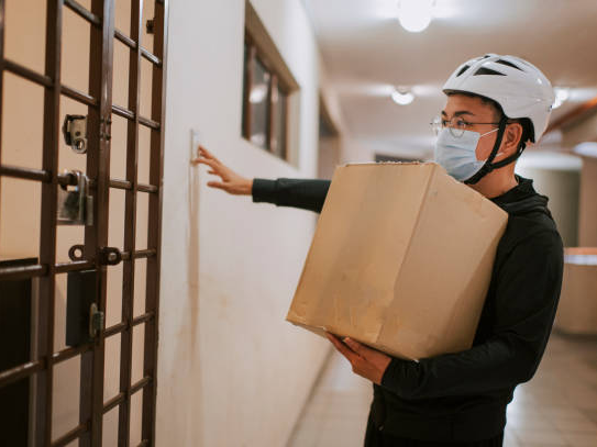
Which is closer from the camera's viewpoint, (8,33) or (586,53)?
(8,33)

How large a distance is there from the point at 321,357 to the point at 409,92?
291 centimetres

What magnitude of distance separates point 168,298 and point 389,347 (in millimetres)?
622

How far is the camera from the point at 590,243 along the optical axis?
8125 mm

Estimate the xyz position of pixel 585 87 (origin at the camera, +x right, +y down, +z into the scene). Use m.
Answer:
(2.73, -1.30, 4.60)

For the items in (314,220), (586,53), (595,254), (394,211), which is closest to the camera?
(394,211)

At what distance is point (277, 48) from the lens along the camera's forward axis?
2.48 metres

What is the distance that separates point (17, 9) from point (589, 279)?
21.1 feet

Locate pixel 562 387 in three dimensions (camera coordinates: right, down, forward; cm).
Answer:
(214, 133, 392)

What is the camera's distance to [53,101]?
0.72 m

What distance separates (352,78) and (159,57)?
12.9ft

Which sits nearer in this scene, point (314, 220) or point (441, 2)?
point (441, 2)

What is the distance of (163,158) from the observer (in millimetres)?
1135

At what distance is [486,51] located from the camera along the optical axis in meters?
3.78

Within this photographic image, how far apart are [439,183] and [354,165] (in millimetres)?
191

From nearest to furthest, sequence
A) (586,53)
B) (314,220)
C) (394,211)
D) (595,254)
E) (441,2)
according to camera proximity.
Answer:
(394,211) → (441,2) → (586,53) → (314,220) → (595,254)

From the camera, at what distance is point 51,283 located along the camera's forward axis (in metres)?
0.74

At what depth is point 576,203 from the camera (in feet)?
34.4

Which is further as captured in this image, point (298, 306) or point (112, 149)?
point (112, 149)

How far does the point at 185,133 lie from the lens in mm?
1337

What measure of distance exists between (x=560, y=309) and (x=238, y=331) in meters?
5.75

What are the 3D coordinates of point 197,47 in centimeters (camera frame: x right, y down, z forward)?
(-29, -50, 139)

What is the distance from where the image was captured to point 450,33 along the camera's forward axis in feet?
11.3
